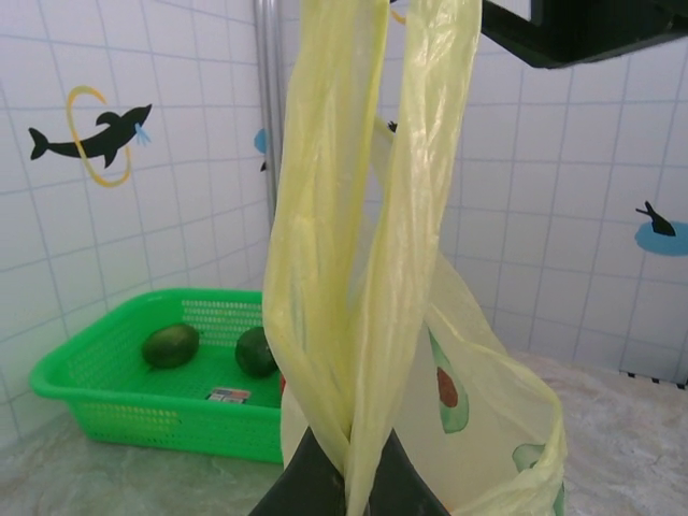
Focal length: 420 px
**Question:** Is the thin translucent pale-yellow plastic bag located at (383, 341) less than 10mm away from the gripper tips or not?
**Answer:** No

